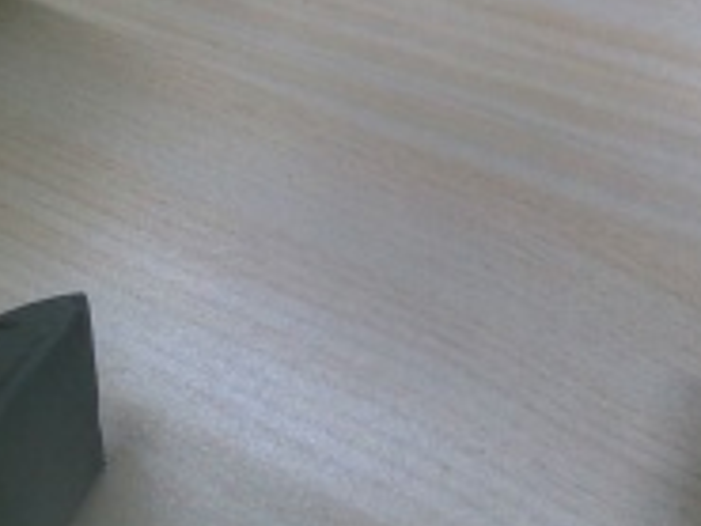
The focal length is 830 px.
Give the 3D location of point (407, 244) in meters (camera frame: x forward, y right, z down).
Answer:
(0.120, 0.008, -0.003)

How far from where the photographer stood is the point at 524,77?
5.35 inches

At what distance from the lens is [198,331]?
113 mm

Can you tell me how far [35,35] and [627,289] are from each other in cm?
10.4

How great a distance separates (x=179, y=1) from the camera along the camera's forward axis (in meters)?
0.14

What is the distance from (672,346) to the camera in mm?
111

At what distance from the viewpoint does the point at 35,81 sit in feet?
0.45

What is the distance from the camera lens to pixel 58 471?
0.08m

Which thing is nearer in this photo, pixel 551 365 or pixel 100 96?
pixel 551 365

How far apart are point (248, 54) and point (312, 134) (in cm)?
2.0

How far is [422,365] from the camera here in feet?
0.36

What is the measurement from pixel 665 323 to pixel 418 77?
0.06 meters

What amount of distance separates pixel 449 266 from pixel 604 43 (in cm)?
5.2

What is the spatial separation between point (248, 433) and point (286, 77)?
0.06 metres

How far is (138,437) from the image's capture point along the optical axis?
0.344 ft

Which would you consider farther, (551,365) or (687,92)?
(687,92)

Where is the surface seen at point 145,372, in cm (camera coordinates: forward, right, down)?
(10.9, -2.7, 1.5)

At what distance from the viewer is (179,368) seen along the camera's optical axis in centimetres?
11.0

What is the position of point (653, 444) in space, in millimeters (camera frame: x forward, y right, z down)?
(104, 39, 23)

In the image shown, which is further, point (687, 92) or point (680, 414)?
point (687, 92)
